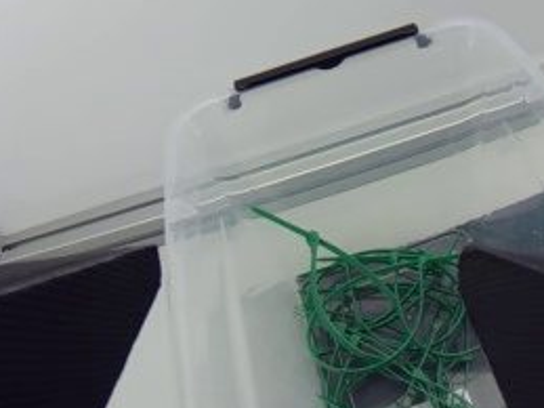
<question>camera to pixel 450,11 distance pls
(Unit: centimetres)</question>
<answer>35.6 cm</answer>
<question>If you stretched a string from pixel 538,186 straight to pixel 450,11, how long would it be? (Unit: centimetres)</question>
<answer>20.7 cm</answer>
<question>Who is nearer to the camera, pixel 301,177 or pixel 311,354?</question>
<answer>pixel 311,354</answer>
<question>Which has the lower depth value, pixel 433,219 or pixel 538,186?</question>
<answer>pixel 538,186</answer>
